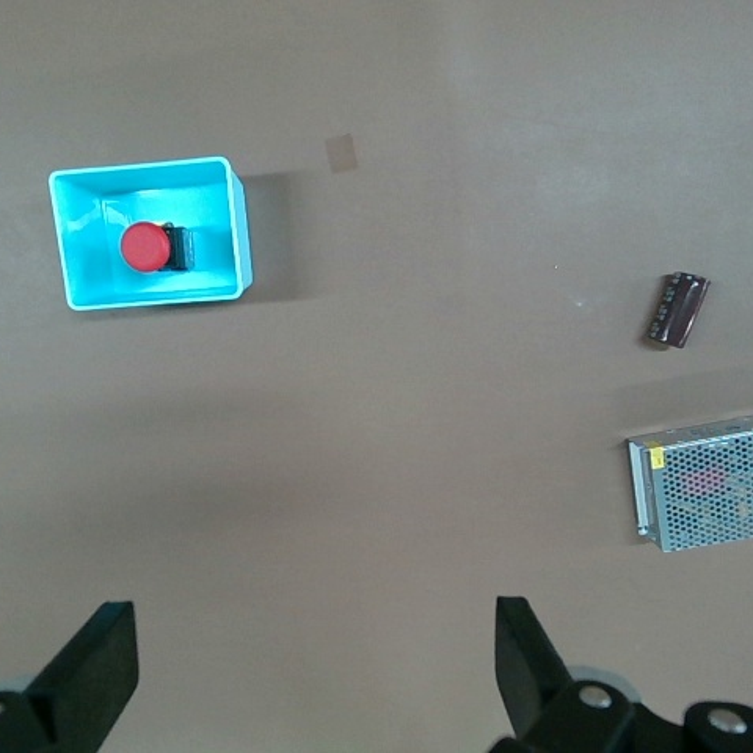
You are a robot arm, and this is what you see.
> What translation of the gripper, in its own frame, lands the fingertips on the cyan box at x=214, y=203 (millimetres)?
Measured from the fingertips in gripper coordinates, the cyan box at x=214, y=203 lies 117 millimetres to the left, 187 millimetres up and 386 millimetres forward.
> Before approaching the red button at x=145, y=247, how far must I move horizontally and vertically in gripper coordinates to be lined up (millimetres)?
Move 153 millimetres to the left and 140 millimetres up.
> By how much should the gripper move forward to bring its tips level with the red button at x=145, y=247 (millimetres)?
That'd be 313 millimetres.
